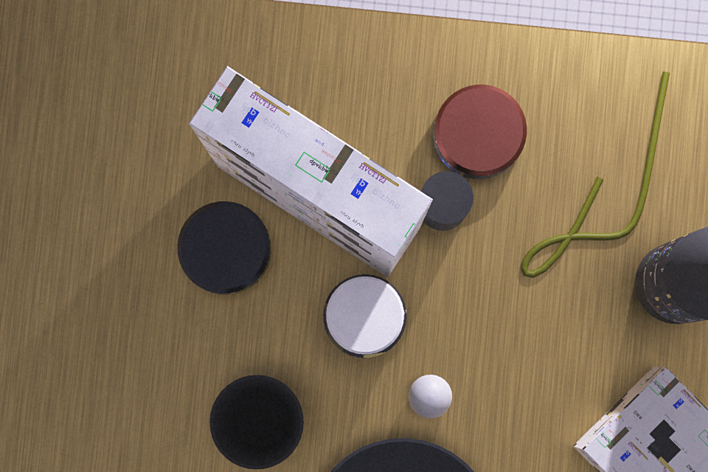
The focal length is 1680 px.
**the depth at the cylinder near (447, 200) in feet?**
Roughly 4.9ft.

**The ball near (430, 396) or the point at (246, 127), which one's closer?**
The point at (246, 127).

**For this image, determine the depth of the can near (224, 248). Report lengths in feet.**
Roughly 5.0ft.

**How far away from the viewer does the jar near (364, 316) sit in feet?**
Roughly 4.7ft.

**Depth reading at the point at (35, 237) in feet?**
Roughly 5.2ft.

